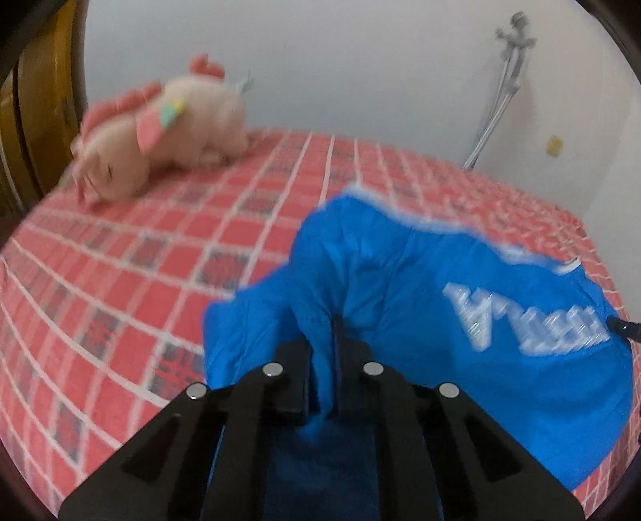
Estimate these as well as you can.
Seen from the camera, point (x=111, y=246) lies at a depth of 209 millimetres.
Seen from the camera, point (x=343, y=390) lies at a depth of 72 millimetres.
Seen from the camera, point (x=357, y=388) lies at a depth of 73 millimetres.
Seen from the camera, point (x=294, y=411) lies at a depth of 63 millimetres.
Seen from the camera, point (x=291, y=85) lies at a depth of 697 millimetres.
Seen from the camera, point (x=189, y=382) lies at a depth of 140 millimetres.
